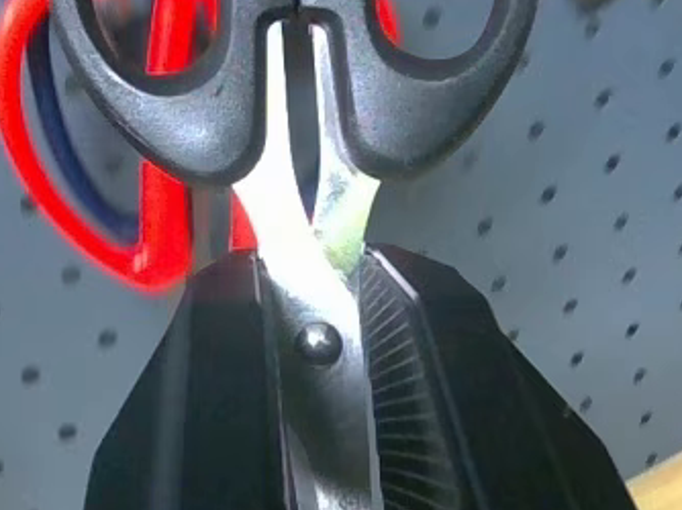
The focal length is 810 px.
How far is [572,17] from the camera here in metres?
0.231

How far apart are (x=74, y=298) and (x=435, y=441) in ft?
0.558

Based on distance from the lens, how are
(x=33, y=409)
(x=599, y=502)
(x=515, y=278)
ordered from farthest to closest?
(x=515, y=278)
(x=33, y=409)
(x=599, y=502)

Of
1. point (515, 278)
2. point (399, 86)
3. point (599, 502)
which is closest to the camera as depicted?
point (599, 502)

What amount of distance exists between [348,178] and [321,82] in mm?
12

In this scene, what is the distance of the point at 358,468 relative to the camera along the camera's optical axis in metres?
0.101

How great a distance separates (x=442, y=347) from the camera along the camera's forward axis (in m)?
0.077

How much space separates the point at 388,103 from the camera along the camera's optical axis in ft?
0.312

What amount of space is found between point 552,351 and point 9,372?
17.8 centimetres

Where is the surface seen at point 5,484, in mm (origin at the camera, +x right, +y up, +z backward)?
(-102, -71, -242)

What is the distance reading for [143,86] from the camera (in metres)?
0.093

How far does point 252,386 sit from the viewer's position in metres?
0.071

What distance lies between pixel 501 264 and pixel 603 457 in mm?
194

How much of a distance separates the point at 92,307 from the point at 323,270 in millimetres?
141

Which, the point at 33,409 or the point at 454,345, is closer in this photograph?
the point at 454,345

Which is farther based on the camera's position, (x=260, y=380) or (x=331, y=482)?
(x=331, y=482)

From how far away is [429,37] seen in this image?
0.217 meters

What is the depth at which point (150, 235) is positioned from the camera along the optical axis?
18.5cm

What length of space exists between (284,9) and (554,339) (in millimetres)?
214

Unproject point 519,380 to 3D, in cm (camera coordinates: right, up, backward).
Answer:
(1.6, -1.1, -7.5)

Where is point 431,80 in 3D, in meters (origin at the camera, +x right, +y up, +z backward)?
(0.011, 0.021, -0.096)

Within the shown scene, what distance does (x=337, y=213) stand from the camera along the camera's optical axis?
3.88 inches

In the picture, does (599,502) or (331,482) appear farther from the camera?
(331,482)
